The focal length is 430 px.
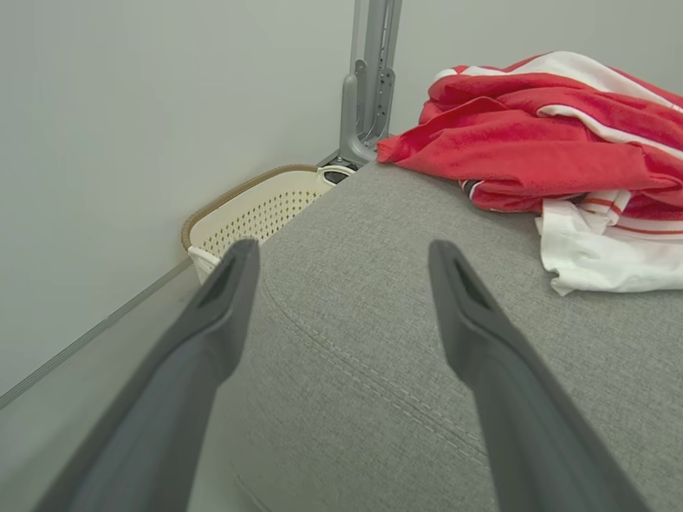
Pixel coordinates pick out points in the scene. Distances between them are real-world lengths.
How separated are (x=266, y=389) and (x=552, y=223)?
19.7 cm

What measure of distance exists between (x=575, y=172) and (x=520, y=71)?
14.5 centimetres

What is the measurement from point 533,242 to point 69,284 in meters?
0.515

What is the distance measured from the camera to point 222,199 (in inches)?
26.11

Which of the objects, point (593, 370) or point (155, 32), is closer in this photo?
point (593, 370)

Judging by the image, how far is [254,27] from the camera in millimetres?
599

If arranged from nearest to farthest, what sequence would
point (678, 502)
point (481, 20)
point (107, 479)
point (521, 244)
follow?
point (107, 479)
point (678, 502)
point (521, 244)
point (481, 20)

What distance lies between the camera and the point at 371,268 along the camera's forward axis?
27.3cm

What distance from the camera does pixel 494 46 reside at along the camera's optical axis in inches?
32.07

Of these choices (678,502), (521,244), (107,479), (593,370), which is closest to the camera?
(107,479)

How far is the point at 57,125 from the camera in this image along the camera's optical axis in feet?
1.371

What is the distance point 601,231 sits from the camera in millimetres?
267

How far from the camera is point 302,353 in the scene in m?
0.244

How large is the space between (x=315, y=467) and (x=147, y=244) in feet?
1.496

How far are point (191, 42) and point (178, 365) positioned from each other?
556 mm

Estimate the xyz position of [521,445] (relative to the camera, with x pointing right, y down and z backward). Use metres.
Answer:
(0.026, 0.028, -0.063)

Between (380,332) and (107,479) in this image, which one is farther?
(380,332)

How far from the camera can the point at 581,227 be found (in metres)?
0.261

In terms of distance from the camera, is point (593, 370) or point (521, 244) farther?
point (521, 244)

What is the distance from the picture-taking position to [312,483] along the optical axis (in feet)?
0.813

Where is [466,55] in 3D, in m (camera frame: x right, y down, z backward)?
(0.259, -0.414, -0.853)

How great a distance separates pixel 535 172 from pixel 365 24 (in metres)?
0.747

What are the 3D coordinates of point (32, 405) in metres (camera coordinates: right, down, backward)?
(-0.377, 0.184, -0.506)
